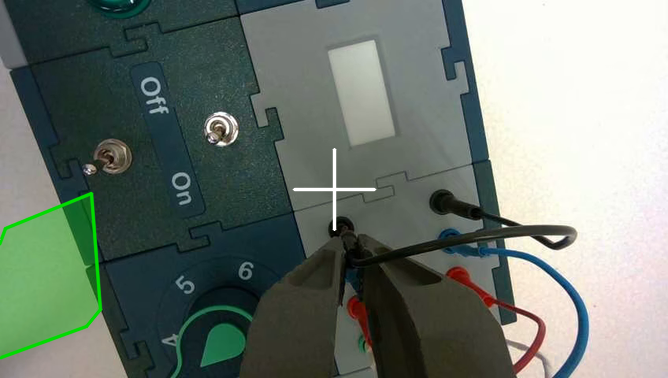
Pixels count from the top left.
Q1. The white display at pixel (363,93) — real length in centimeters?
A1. 4.9 cm

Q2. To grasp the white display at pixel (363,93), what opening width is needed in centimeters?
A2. 2.4 cm

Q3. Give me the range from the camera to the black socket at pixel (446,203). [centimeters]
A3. 17.3 cm

